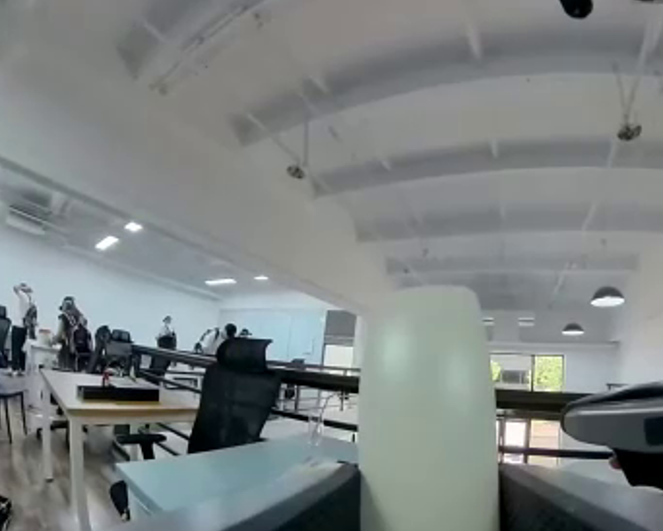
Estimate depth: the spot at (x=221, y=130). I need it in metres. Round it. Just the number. 3.55
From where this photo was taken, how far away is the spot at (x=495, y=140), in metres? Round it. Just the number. 2.90
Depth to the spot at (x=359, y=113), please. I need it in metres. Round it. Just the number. 3.12
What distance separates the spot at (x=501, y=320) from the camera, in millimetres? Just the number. 5283
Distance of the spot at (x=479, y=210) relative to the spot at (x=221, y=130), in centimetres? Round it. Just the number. 365
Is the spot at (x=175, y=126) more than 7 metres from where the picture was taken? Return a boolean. false
